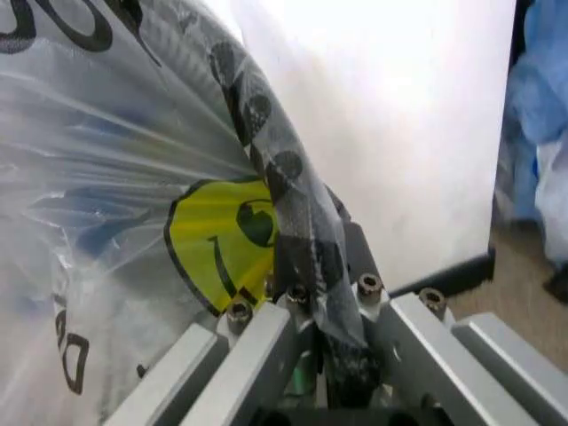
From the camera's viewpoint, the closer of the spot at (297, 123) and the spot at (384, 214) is the spot at (297, 123).
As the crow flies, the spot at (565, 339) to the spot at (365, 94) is 426 millimeters.
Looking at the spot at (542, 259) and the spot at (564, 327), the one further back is the spot at (542, 259).
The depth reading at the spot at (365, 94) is 394 millimeters.
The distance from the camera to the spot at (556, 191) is 483 millimeters.
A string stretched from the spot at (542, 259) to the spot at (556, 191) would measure 121 millimeters.
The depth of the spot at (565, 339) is 442 millimeters.
